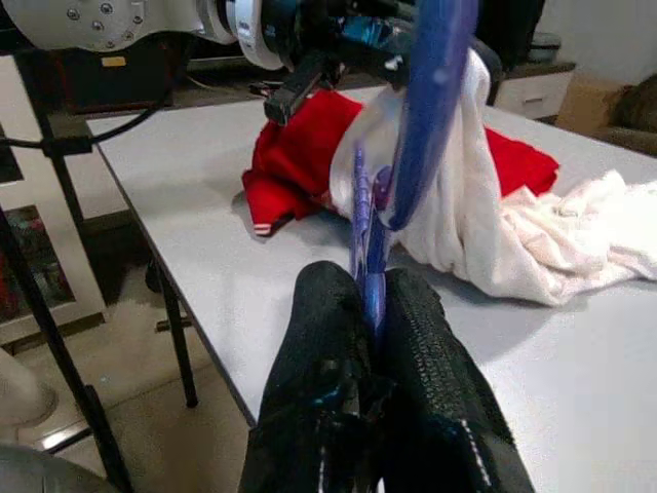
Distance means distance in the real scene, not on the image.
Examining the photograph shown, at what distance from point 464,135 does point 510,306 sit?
134 millimetres

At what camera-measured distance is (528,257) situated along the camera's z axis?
307 mm

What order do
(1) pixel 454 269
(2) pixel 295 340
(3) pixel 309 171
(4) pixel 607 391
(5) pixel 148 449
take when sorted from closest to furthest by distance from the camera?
(2) pixel 295 340, (4) pixel 607 391, (1) pixel 454 269, (3) pixel 309 171, (5) pixel 148 449

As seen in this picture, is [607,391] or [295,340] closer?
[295,340]

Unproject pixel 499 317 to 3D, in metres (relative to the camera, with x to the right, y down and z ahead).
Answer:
(0.123, 0.052, 0.303)

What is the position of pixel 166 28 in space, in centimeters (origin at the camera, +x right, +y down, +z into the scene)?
(-10.7, -14.3, 26.9)

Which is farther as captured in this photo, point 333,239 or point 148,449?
point 148,449

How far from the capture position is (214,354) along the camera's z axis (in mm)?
279

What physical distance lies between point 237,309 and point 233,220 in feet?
0.398

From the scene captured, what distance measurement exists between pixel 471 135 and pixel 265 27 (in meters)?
0.147

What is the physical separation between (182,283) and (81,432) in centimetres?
80.6

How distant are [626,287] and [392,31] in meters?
0.282

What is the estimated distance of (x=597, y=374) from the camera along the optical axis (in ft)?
0.883

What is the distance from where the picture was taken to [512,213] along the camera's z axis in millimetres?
354

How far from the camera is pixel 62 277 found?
110.2cm

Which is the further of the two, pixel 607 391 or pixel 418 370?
pixel 607 391

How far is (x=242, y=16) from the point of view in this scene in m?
0.249

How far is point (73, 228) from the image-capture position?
102.7 cm

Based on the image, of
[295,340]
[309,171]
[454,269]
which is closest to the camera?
[295,340]

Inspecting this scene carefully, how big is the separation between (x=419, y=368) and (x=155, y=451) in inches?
40.51

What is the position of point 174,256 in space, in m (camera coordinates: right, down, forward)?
(-0.135, 0.008, 0.356)

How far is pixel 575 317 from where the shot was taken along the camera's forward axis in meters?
0.311

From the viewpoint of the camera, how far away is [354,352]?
63 mm
